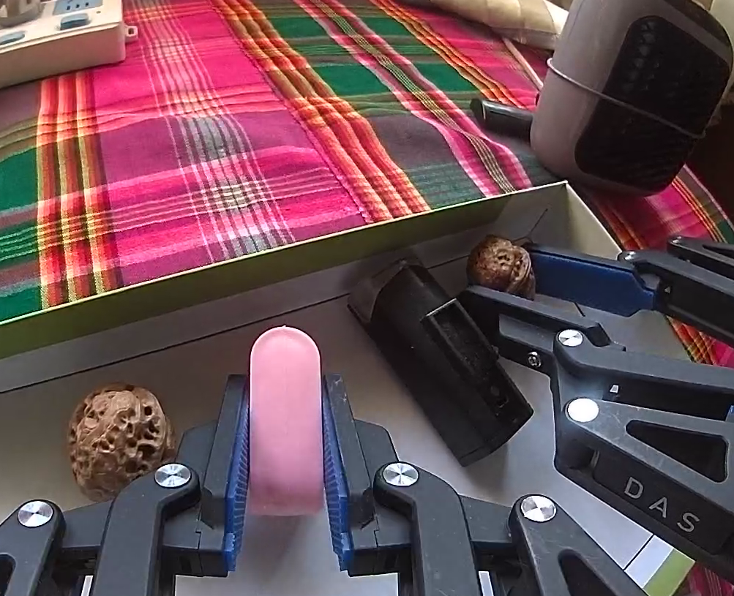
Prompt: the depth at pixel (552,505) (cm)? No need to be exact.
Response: 7 centimeters

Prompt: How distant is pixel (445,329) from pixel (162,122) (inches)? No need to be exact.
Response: 6 inches

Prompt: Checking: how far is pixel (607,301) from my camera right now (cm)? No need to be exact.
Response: 15 centimeters

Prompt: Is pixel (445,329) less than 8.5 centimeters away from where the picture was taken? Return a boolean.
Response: false

